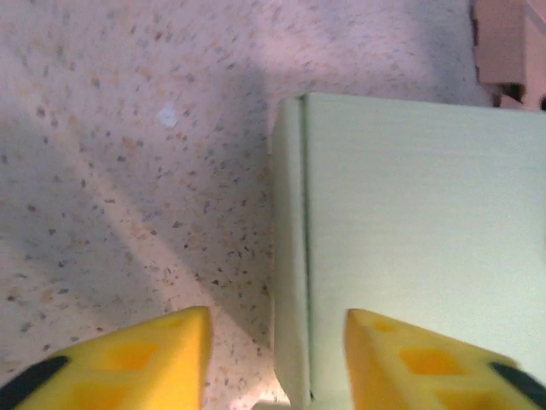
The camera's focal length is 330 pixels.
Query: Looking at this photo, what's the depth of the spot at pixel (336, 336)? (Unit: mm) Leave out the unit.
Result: 106
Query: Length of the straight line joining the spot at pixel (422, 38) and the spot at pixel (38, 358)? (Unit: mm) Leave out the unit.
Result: 293
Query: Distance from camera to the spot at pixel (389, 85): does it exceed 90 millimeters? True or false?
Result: true
